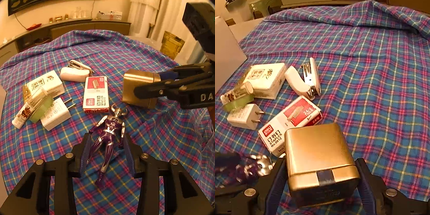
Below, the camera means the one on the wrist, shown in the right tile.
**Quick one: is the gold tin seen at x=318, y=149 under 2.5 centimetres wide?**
No.

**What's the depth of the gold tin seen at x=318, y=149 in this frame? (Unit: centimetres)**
The depth is 10.7 centimetres.

